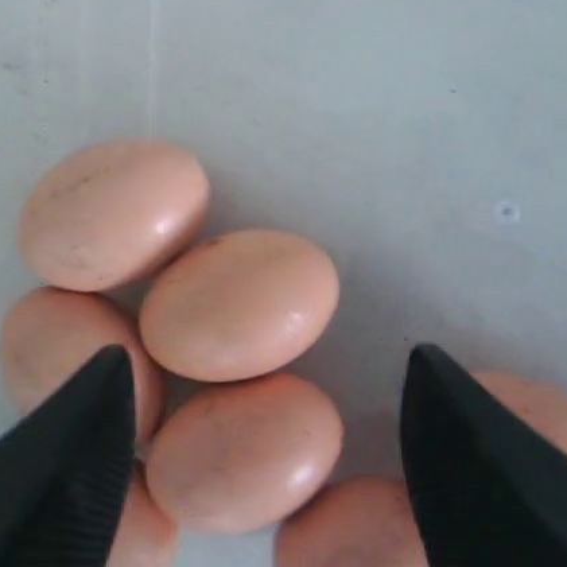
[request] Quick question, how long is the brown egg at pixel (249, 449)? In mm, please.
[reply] I'd say 51 mm.
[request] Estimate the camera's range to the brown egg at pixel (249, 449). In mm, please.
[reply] Maybe 164 mm.
